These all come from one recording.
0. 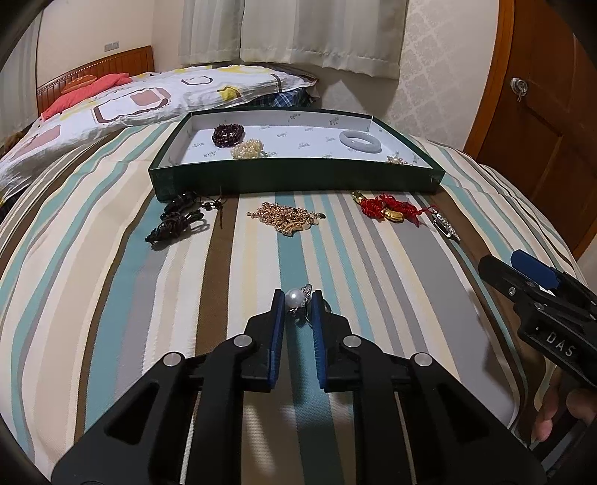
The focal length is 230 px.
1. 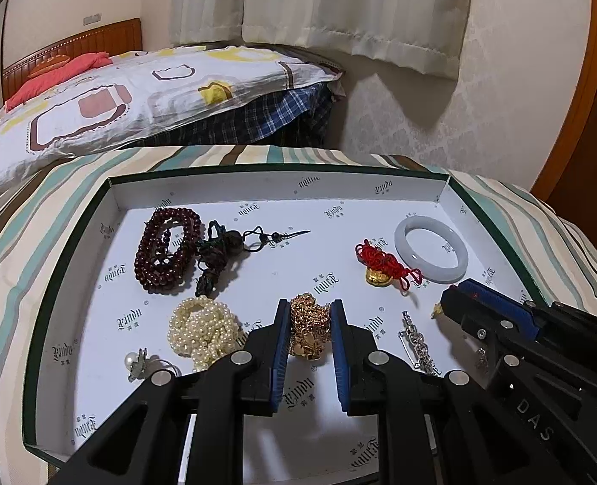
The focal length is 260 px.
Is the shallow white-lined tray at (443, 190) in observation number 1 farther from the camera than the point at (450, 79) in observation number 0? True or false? false
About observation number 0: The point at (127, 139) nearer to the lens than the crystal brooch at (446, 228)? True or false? false
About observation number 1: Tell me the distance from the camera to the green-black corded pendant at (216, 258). around 159 millimetres
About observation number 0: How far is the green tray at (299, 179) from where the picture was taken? around 209 millimetres
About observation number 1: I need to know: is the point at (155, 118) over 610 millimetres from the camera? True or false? false
